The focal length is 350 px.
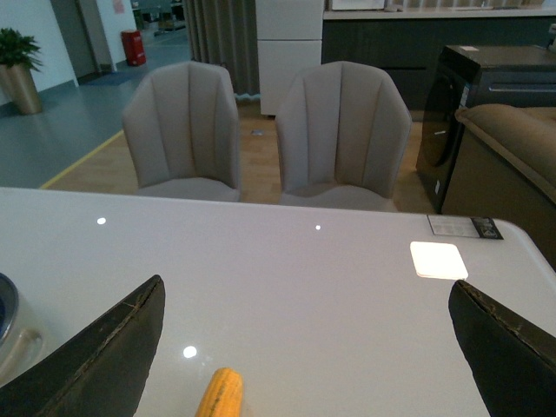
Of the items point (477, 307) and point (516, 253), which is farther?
point (516, 253)

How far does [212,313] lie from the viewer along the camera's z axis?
54.6cm

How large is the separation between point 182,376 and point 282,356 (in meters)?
0.134

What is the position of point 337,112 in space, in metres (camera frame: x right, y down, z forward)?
(0.204, -0.346, 1.193)

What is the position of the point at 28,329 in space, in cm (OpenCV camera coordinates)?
(-26.9, 12.6, 36.9)

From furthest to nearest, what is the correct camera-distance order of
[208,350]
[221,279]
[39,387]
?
[221,279] > [208,350] > [39,387]

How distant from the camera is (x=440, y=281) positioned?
60.5 cm

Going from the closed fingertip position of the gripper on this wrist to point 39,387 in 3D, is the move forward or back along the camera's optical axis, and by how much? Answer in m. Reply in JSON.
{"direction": "back", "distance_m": 0.040}

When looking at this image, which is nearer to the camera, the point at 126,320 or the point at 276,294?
the point at 126,320

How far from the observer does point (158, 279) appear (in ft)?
0.328

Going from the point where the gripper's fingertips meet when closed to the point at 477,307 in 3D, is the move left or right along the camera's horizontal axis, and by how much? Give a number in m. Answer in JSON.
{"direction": "right", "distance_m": 0.043}

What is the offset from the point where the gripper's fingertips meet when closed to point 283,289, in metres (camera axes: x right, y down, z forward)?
(0.001, 0.109, 0.492)

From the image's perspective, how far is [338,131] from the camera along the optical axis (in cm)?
122.8

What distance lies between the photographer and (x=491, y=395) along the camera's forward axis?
0.084m

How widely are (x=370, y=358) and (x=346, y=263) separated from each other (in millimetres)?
202

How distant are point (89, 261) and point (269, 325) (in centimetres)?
37.9

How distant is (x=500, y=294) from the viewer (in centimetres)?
58.0

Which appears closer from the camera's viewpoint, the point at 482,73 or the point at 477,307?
the point at 477,307

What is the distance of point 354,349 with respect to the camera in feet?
1.602

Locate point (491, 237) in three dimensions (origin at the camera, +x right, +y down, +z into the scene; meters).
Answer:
(0.438, 0.051, 0.706)

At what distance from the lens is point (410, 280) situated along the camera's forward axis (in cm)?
60.9

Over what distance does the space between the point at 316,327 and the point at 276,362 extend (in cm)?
8.5

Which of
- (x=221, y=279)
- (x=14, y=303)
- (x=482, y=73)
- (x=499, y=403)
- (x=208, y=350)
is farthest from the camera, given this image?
(x=482, y=73)

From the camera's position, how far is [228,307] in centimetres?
55.5

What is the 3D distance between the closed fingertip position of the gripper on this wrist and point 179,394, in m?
0.402

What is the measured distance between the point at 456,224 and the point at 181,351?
0.607 m
